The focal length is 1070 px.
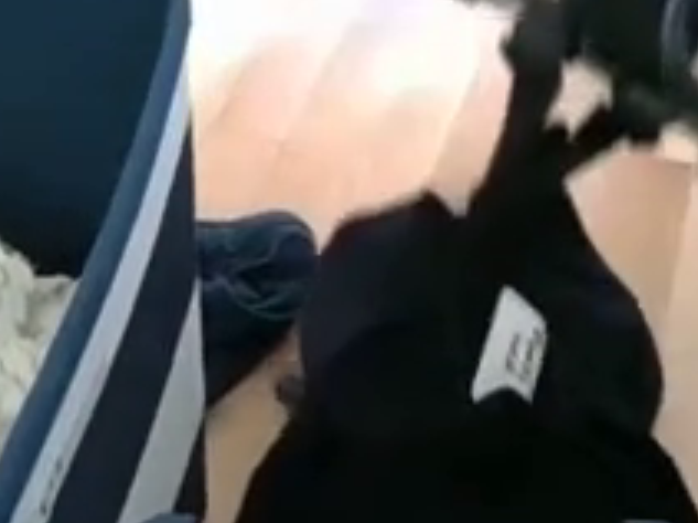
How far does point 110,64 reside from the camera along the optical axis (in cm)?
31.5

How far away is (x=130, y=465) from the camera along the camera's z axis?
0.945 ft

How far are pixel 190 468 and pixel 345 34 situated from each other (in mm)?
431

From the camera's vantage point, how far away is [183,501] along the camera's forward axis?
1.288 feet

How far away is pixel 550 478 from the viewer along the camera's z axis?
44.0 centimetres

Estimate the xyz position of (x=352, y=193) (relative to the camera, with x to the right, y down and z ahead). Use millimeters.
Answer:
(1, -38, 638)

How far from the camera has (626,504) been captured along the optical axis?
1.453ft

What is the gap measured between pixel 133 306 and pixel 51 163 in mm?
101

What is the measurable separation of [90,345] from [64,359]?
0.01 meters

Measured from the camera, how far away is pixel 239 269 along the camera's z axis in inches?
22.02

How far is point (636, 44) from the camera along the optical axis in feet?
1.36

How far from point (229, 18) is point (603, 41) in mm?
405

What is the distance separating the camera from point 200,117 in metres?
0.69

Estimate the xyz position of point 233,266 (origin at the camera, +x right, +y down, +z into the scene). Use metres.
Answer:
(-0.062, 0.004, 0.562)

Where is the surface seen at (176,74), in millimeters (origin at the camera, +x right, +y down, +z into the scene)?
(-44, -46, 275)

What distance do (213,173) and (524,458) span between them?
0.977ft

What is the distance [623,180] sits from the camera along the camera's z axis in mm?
643

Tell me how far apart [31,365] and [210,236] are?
0.30 m
